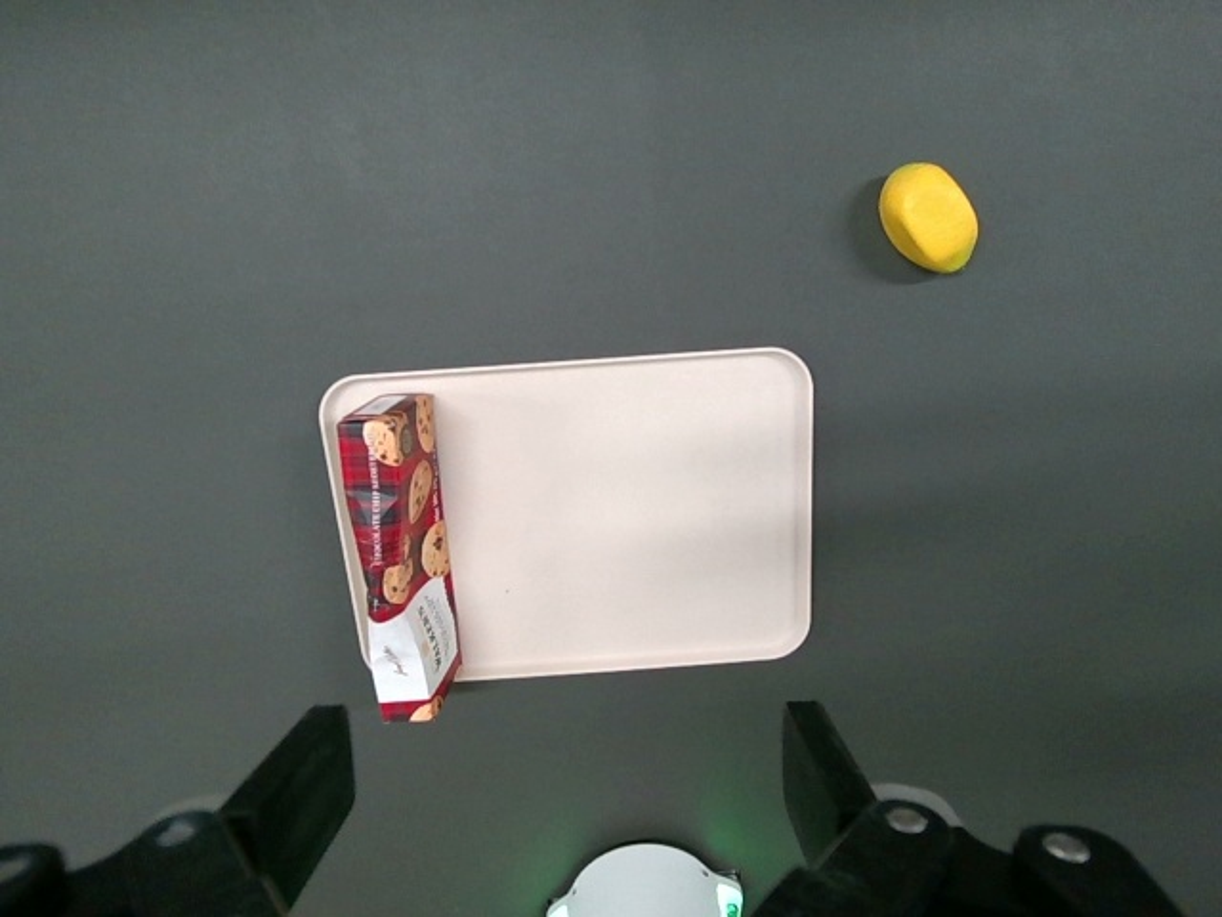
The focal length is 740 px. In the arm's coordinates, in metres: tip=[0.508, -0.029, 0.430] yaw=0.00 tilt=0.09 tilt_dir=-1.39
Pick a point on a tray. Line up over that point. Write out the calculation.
Tray: pixel (625, 491)
Where the gripper would land: (588, 397)
Gap right in the image ≈ 0.028 m
Gap up in the image ≈ -0.076 m
Image right, in the arm's axes = (cos(yaw), sin(yaw)) = (cos(0.00), sin(0.00)) = (1.000, 0.000)
Image up, in the arm's axes = (-sin(yaw), cos(yaw)) = (0.000, 1.000)
Move = gap right × image right + gap up × image up = 0.028 × (1.000, 0.000) + (-0.076) × (0.000, 1.000) = (0.028, -0.076) m
Goal = tip + move = (0.508, -0.029) + (0.028, -0.076) = (0.536, -0.105) m
Length of the move = √(0.028² + (-0.076)²) = 0.081 m
Lined up before the move (within 0.02 m)? 0.081 ≥ 0.02, so no
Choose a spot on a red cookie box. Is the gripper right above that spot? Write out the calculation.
Red cookie box: pixel (388, 438)
Where the gripper would land: (588, 397)
Gap right in the image ≈ -0.131 m
Gap up in the image ≈ -0.011 m
Image right, in the arm's axes = (cos(yaw), sin(yaw)) = (cos(0.00), sin(0.00)) = (1.000, 0.000)
Image up, in the arm's axes = (-sin(yaw), cos(yaw)) = (0.000, 1.000)
Move = gap right × image right + gap up × image up = -0.131 × (1.000, 0.000) + (-0.011) × (0.000, 1.000) = (-0.131, -0.011) m
Goal = tip + move = (0.508, -0.029) + (-0.131, -0.011) = (0.377, -0.040) m
Length of the move = √((-0.131)² + (-0.011)²) = 0.131 m
Lined up (within 0.02 m)? 0.131 ≥ 0.02, so no
